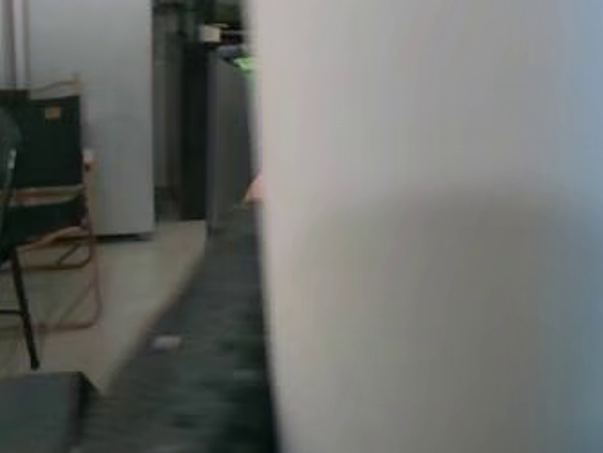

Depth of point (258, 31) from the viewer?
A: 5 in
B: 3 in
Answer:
B
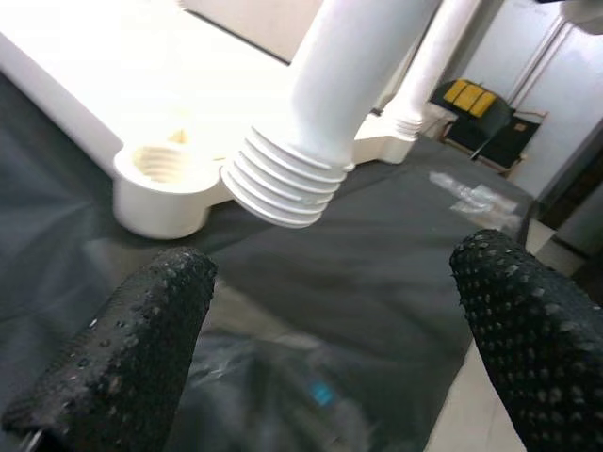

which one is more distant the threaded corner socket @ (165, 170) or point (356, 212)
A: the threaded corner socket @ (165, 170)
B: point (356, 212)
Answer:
B
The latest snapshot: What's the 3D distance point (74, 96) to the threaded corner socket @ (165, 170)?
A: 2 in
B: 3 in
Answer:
B
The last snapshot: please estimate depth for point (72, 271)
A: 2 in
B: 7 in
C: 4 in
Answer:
B
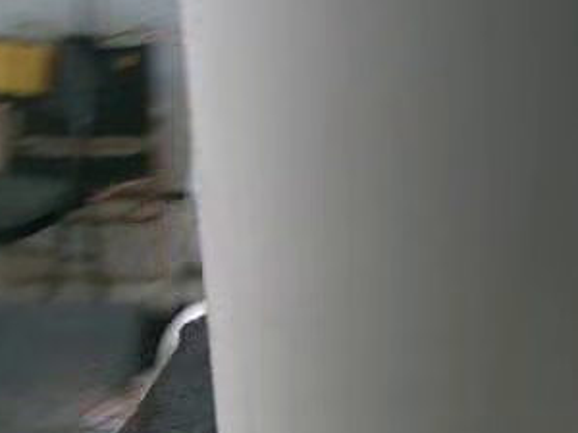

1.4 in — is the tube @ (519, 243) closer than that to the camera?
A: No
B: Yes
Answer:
A
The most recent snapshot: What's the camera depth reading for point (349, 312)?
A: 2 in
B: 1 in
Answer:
A
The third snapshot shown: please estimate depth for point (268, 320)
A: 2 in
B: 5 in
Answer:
A
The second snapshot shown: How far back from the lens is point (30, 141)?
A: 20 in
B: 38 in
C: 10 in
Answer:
C
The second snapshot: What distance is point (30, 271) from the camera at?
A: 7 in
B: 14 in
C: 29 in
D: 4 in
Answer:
A
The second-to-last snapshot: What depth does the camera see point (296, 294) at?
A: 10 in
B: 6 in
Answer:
A
